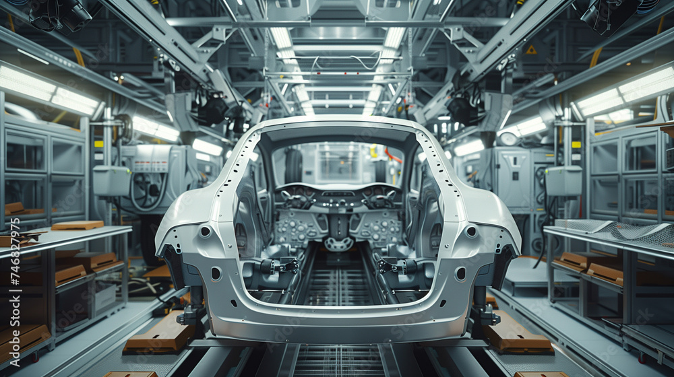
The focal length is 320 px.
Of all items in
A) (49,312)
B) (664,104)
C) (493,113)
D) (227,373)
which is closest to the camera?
(227,373)

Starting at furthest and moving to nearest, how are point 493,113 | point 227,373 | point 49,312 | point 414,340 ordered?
point 493,113 → point 49,312 → point 227,373 → point 414,340

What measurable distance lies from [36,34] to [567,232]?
9322 mm

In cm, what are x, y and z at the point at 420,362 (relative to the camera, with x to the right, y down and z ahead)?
(73, 151, 276)

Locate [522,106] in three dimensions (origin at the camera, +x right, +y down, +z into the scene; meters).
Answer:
(3.64, -1.62, 6.24)

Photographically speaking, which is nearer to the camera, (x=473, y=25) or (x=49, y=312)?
(x=49, y=312)

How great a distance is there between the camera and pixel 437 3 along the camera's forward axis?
3.49 m

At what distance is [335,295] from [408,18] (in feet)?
10.6

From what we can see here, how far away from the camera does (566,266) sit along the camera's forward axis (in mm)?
3793

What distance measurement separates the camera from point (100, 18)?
5.64m

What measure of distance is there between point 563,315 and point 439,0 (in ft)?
12.8

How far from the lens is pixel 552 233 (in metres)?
4.04

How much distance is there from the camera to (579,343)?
10.1 ft

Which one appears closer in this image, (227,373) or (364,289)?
(227,373)

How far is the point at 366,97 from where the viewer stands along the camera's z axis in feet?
21.9

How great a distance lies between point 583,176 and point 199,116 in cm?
648

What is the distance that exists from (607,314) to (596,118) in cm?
407

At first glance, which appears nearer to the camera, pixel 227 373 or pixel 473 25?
pixel 227 373

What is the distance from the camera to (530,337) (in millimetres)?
2783

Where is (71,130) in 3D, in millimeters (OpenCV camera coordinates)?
(-4059, -890, 4859)

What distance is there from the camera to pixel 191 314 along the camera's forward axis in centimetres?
211

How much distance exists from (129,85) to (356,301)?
5.93 m

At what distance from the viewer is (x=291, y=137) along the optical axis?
360cm
